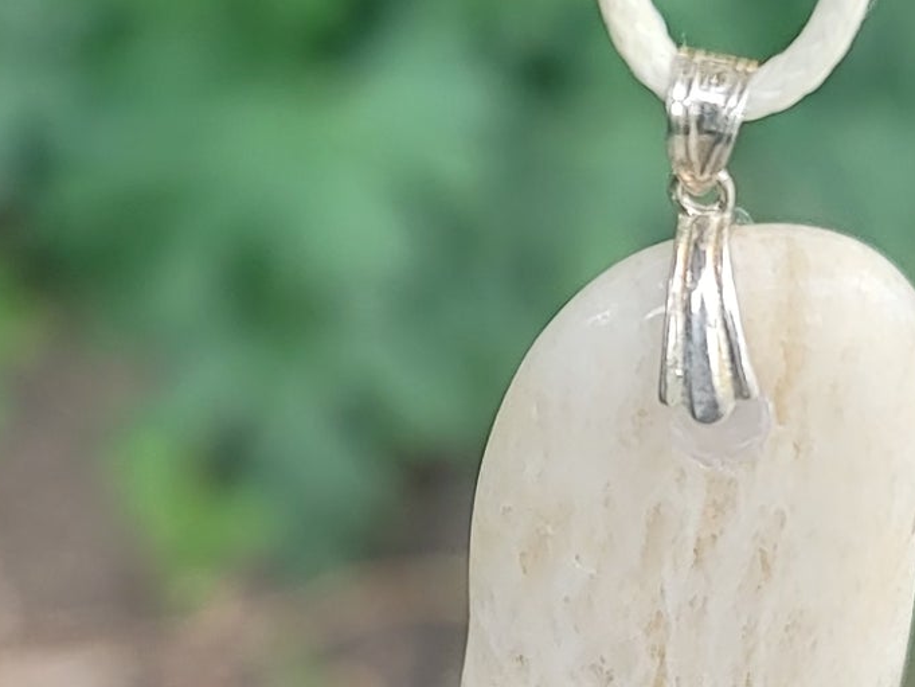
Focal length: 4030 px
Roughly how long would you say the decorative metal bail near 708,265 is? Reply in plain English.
Probably 18 mm.
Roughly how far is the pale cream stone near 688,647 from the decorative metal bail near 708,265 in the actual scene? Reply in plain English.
20 mm or so.
